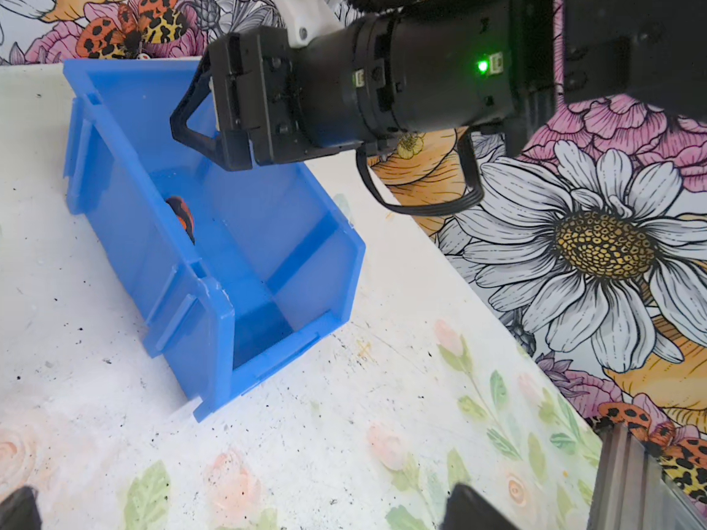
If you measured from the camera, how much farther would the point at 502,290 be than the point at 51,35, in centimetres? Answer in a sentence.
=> The point at 502,290 is farther by 32.0 cm.
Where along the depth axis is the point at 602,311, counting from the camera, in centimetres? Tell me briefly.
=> Roughly 64.9 cm.
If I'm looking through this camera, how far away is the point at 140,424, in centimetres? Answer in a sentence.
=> I'd estimate 26.4 cm.
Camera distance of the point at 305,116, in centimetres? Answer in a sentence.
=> I'd estimate 24.2 cm.
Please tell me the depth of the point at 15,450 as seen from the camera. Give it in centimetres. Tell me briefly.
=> Close to 20.7 cm.
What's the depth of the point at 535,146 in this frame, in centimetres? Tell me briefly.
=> 62.4 cm, roughly.
